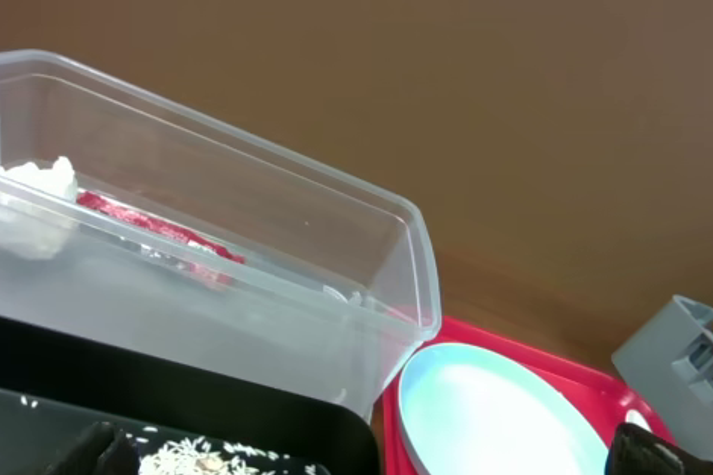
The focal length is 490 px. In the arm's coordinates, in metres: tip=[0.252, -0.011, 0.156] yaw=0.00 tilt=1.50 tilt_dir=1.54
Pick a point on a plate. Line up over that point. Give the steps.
Plate: pixel (508, 452)
Where the gripper would land: below the picture
Error right in the picture ≈ 0.185 m
Error up in the picture ≈ 0.184 m
Picture right, in the arm's axes = (cos(yaw), sin(yaw)) = (cos(0.00), sin(0.00)) = (1.000, 0.000)
Picture up, in the arm's axes = (-sin(yaw), cos(yaw)) = (0.000, 1.000)
Move = error right × picture right + error up × picture up = 0.185 × (1.000, 0.000) + 0.184 × (0.000, 1.000) = (0.185, 0.184) m
Goal = tip + move = (0.252, -0.011) + (0.185, 0.184) = (0.437, 0.173) m
Distance to move = √(0.185² + 0.184²) = 0.261 m
Lined up to begin with (within 0.02 m)? 0.261 ≥ 0.02, so no
